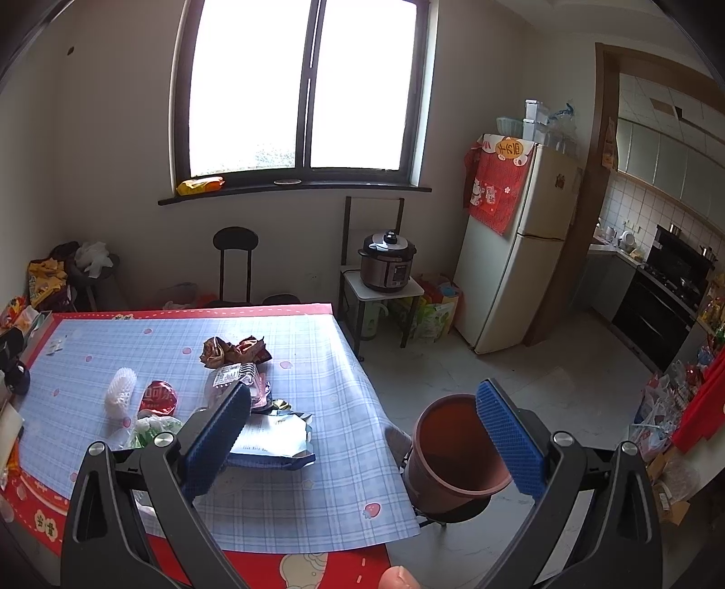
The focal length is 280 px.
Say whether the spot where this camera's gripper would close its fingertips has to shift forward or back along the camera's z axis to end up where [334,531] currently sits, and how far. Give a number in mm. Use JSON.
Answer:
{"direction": "forward", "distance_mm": 195}

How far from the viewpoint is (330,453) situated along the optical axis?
44.5cm

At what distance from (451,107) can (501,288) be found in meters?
1.171

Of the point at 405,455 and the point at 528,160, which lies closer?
the point at 405,455

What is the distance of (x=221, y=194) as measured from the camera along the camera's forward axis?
1.244m

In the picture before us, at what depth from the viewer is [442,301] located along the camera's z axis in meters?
1.778

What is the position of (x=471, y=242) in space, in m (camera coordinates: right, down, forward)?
(0.721, -0.383, 1.693)

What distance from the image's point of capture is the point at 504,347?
1.820 m

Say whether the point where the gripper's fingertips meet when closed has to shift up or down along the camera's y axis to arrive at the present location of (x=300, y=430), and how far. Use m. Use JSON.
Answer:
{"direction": "down", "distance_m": 0.187}

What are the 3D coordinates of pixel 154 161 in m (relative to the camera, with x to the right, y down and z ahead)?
(-1.070, -0.728, 1.011)

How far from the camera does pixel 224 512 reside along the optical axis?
1.047 ft

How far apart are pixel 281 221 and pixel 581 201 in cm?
186.2

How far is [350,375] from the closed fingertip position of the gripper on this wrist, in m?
0.470

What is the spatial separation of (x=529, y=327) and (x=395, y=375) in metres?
1.132

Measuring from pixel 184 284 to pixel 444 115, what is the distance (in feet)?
6.206

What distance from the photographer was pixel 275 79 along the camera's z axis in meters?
1.118

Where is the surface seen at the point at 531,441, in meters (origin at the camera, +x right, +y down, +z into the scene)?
(0.056, 0.046, 0.071)

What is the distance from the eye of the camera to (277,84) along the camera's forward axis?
3.747 feet

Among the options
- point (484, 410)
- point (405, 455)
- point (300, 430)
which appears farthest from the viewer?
point (405, 455)

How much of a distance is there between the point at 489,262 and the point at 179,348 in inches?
63.55

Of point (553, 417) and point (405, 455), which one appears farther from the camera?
point (553, 417)

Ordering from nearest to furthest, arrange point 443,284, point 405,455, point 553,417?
1. point 405,455
2. point 553,417
3. point 443,284

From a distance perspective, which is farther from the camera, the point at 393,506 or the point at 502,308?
the point at 502,308

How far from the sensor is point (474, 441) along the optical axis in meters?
0.639

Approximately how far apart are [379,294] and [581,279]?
2.065 meters

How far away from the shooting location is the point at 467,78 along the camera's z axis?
1.254 meters

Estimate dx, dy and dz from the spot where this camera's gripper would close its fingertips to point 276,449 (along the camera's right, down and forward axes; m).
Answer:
(-0.135, 0.197, 0.253)
